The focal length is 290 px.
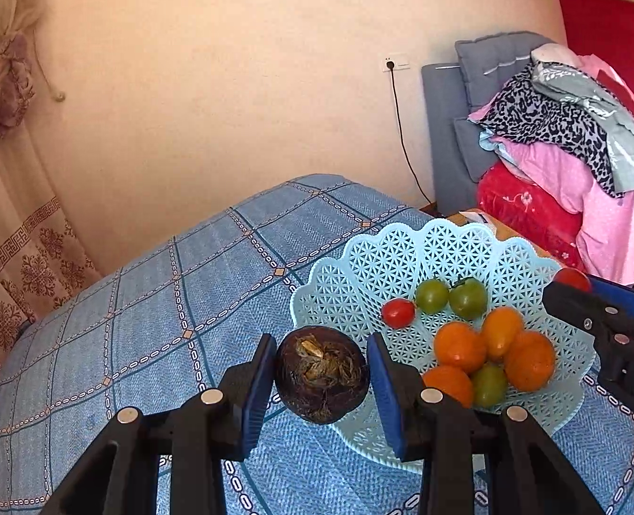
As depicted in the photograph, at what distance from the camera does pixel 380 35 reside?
1031 mm

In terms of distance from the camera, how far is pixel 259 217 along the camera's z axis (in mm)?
453

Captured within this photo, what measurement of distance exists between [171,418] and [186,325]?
10.11 inches

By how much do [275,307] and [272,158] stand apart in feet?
3.141

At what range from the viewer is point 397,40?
1.070 metres

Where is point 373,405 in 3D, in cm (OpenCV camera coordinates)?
(3.8, 9.8, 17.3)

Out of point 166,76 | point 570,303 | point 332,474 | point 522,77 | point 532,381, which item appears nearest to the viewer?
point 570,303

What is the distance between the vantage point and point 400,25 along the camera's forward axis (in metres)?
1.032

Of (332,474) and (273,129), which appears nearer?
(332,474)

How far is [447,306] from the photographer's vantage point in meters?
0.235

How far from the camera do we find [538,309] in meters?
0.178

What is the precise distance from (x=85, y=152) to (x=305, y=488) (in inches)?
46.71

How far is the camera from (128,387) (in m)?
0.244

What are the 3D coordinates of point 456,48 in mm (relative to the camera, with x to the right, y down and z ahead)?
(661, -1006, 1007)

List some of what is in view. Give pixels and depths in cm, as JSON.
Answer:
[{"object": "small red tomato", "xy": [397, 312], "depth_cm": 21.8}, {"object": "dark brown round fruit", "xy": [321, 380], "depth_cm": 10.0}, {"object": "blue checked cloth", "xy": [135, 315], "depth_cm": 33.7}, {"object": "light blue lattice basket", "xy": [372, 261], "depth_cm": 25.7}]

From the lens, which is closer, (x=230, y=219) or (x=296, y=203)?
(x=296, y=203)

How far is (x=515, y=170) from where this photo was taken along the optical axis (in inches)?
41.19

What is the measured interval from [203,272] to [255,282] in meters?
0.103
